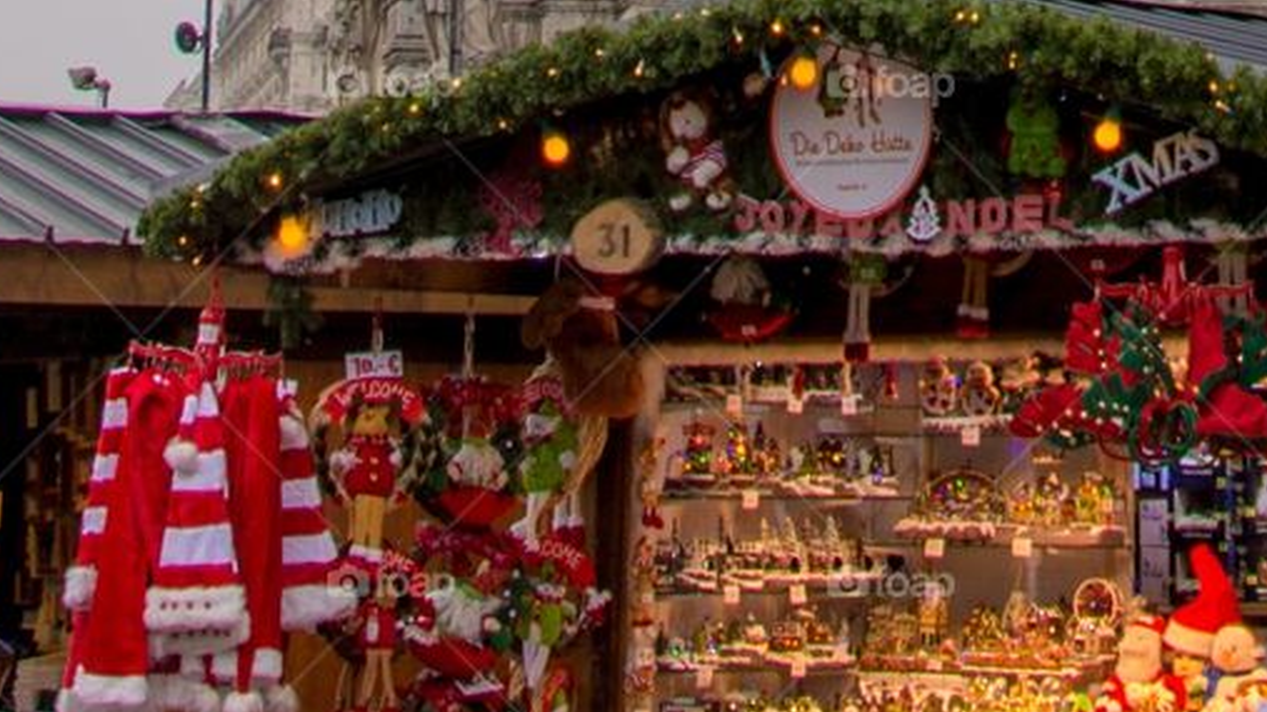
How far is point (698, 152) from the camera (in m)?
8.367
